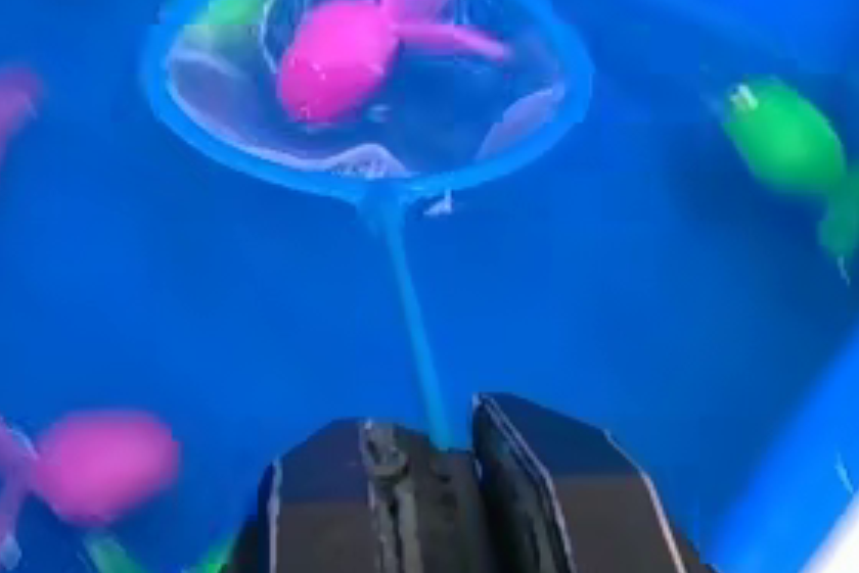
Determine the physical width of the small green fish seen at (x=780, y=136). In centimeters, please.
Roughly 1.5cm
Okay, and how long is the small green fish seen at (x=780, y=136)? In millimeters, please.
Roughly 25mm
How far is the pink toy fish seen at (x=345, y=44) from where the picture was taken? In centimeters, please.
Roughly 20.5cm
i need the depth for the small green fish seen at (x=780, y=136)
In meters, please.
Roughly 0.207m
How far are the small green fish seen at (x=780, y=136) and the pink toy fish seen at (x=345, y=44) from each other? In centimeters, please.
Roughly 7.7cm
